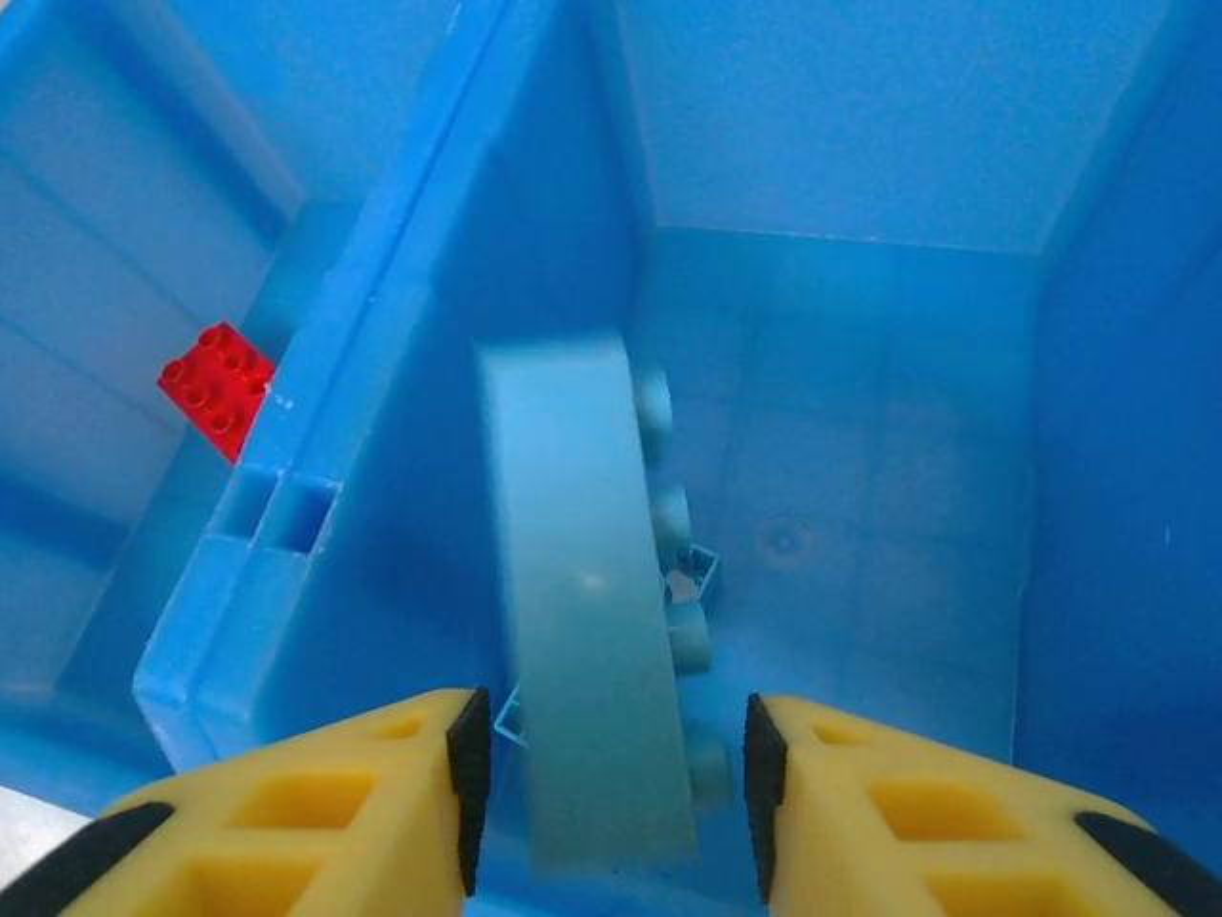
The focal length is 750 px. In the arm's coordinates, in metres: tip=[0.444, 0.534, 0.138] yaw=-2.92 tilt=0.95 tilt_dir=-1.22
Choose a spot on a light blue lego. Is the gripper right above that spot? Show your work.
Light blue lego: pixel (583, 631)
Spot straight below the gripper: (618, 726)
Error right in the picture ≈ -0.001 m
Error up in the picture ≈ 0.007 m
Picture right, in the arm's axes = (cos(yaw), sin(yaw)) = (cos(-2.92), sin(-2.92)) = (-0.976, -0.220)
Picture up, in the arm's axes = (-sin(yaw), cos(yaw)) = (0.220, -0.976)
Move = error right × picture right + error up × picture up = -0.001 × (-0.976, -0.220) + 0.007 × (0.220, -0.976) = (0.003, -0.007) m
Goal = tip + move = (0.444, 0.534) + (0.003, -0.007) = (0.447, 0.527) m
Distance to move = √(0.003² + (-0.007)²) = 0.008 m
Lined up (within 0.02 m)? 0.008 < 0.02, so yes
